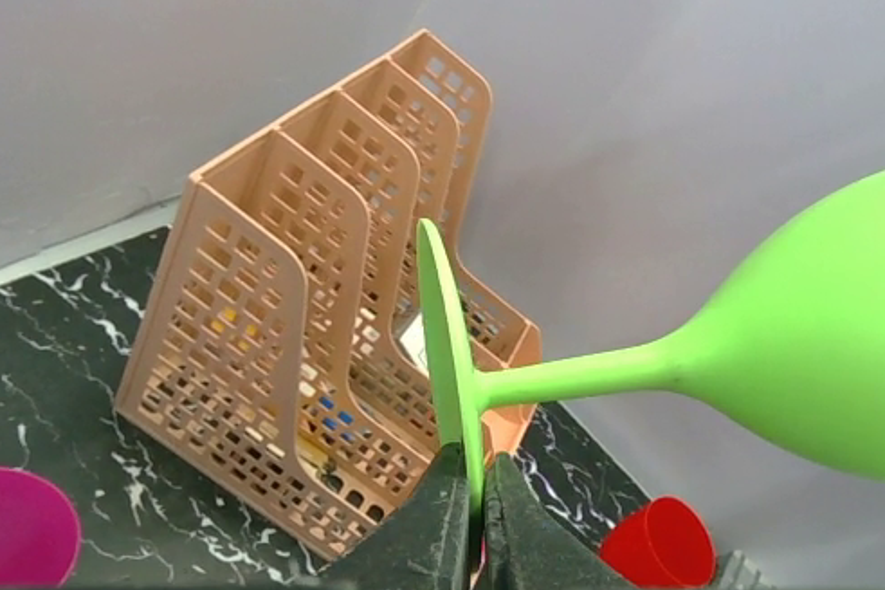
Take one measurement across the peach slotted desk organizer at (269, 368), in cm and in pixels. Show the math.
Physical size ~ 39.8 cm
Opposite edges: (251, 503), (397, 48)
Size in pixels = sqrt((397 - 251)**2 + (503 - 48)**2) = 478 px
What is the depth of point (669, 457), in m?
0.894
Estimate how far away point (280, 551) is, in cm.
59.5
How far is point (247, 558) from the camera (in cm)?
57.6
